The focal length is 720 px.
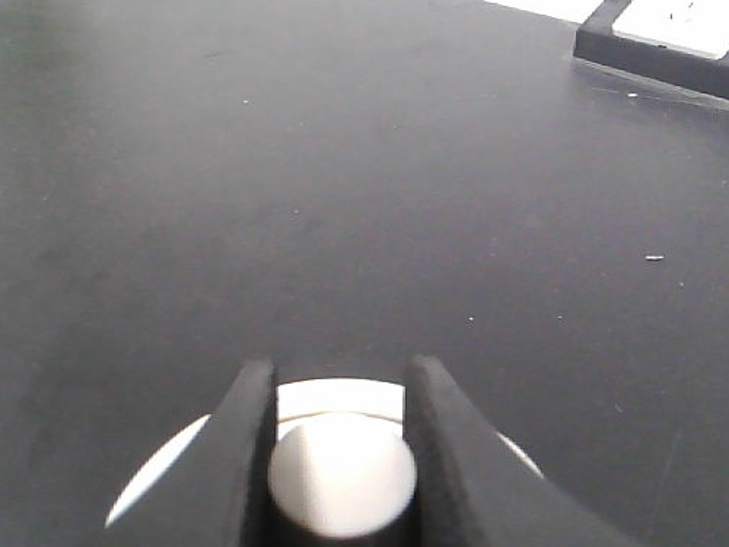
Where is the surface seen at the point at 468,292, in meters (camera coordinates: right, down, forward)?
(0.047, 0.009, 0.331)

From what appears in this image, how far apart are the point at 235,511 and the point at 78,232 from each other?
0.320 metres

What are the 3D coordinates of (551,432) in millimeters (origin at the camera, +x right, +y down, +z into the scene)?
(66, 56, 261)

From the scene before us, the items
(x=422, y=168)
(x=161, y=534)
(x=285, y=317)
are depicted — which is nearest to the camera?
(x=161, y=534)

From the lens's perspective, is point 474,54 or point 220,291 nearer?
point 220,291

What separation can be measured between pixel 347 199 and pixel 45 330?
0.574 ft

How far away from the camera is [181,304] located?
31.9 centimetres

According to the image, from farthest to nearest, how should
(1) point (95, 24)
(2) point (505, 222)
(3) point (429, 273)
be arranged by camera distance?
(1) point (95, 24), (2) point (505, 222), (3) point (429, 273)

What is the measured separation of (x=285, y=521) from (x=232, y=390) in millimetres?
20

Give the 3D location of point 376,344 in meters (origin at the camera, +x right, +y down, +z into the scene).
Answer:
(0.005, 0.029, 0.298)

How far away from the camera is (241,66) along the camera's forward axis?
599mm

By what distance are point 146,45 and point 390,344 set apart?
46.8 centimetres

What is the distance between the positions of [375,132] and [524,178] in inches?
4.34

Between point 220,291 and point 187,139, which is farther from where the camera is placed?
point 187,139

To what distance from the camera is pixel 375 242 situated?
1.200 ft

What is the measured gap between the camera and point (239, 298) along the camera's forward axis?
12.73 inches

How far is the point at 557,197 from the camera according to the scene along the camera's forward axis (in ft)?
1.347

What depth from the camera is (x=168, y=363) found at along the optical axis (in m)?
0.286

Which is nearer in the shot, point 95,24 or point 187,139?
point 187,139

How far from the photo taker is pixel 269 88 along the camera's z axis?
1.821 ft

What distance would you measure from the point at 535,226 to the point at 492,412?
143 mm

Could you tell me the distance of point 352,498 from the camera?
3.85 inches

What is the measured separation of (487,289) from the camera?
0.334m
